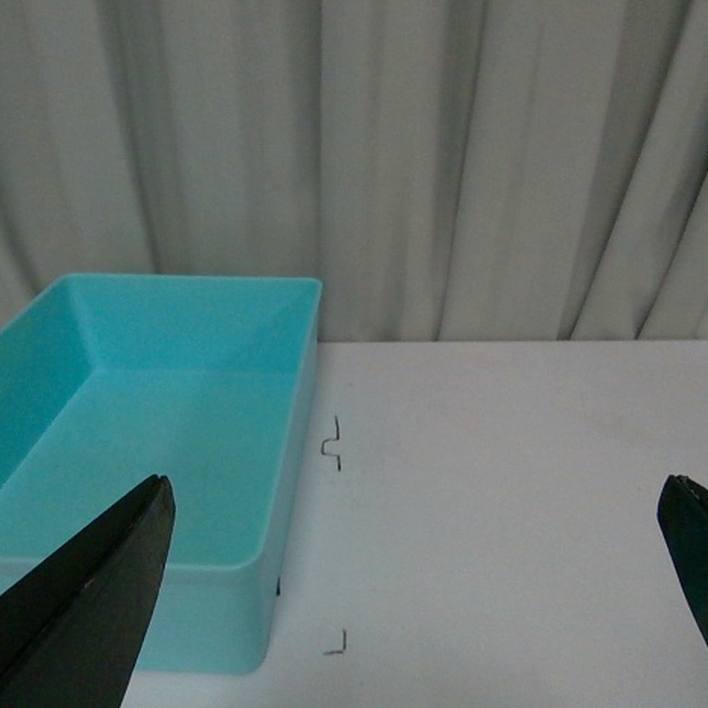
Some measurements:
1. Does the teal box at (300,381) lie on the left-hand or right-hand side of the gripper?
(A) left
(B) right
A
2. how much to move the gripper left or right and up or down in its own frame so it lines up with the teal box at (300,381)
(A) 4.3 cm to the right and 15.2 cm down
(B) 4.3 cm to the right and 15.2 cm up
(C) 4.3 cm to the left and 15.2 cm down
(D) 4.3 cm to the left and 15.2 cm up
C
